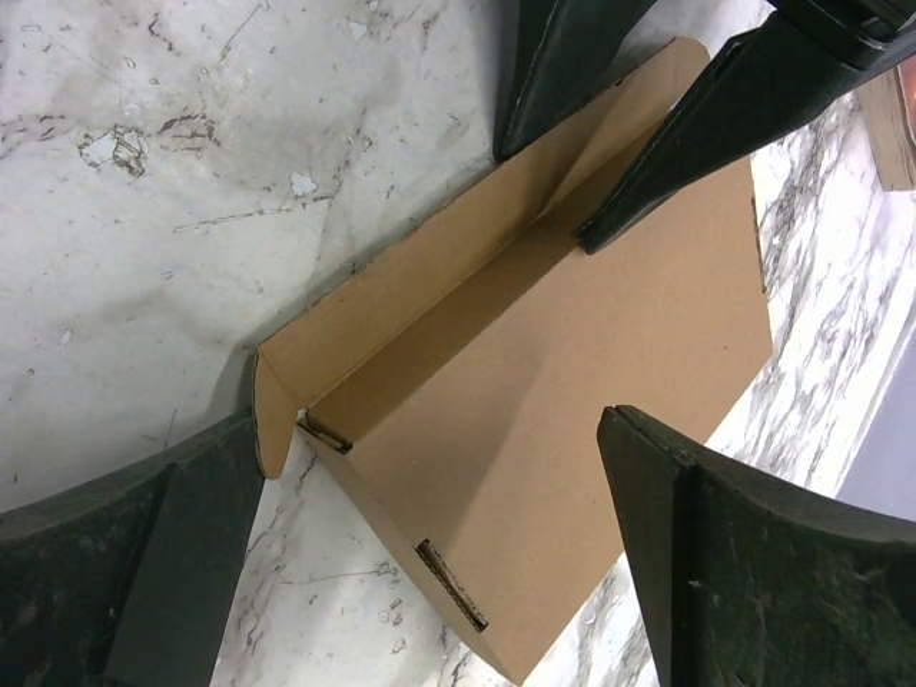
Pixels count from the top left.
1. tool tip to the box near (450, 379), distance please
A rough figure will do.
Approx. 11 millimeters
